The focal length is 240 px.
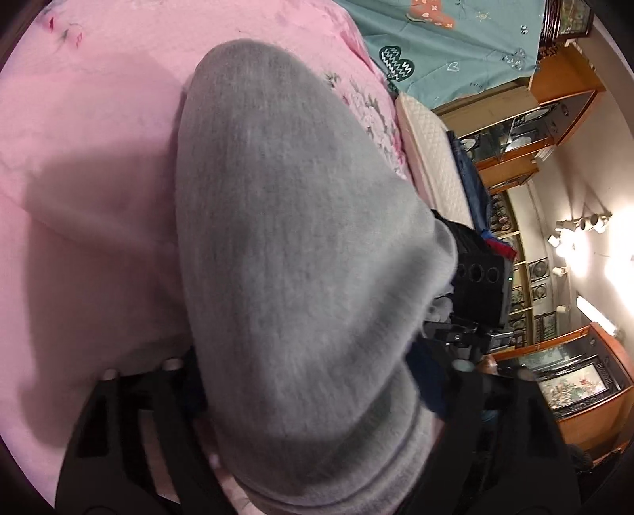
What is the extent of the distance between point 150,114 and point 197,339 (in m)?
0.122

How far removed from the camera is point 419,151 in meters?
0.560

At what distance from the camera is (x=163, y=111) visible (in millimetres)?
104

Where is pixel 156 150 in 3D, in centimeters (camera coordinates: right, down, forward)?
(-8.5, -5.4, 10.0)

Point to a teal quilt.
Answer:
[444,43]

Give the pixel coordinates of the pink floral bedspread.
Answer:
(80, 197)

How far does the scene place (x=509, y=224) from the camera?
3.289 meters

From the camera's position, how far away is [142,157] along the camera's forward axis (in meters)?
0.093

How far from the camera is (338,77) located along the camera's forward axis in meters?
0.315

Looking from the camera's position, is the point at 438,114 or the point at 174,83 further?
the point at 438,114

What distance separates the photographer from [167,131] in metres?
0.106

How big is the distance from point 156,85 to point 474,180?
871 millimetres

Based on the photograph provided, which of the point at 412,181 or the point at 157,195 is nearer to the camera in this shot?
the point at 157,195

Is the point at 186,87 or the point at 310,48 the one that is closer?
the point at 186,87

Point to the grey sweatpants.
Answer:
(293, 245)

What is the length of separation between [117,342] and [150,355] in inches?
0.70

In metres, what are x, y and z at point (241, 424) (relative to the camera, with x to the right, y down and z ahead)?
(-0.025, 0.057, 0.063)

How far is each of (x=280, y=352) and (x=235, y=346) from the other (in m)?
0.014

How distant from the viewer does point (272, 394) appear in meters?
0.063

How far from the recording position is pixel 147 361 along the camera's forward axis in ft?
0.264
